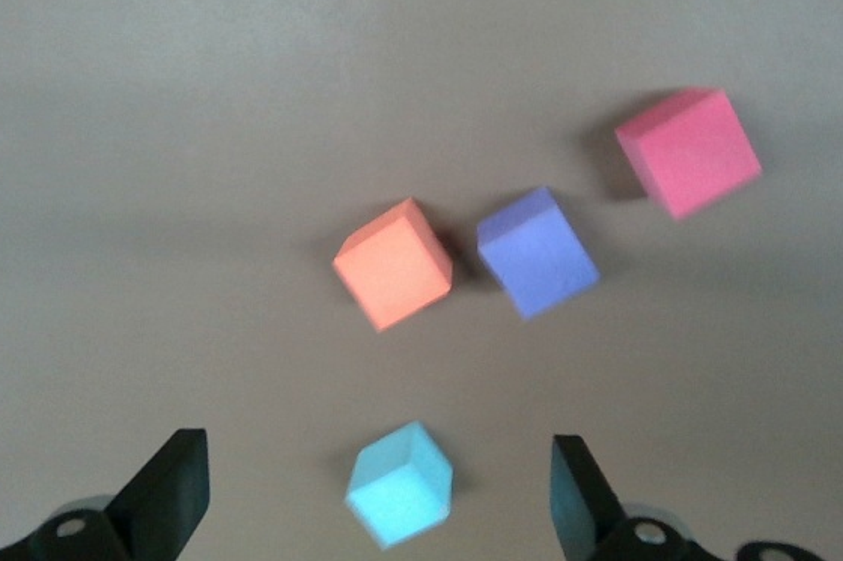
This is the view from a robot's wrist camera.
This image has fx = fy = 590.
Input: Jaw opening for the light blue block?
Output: 91mm
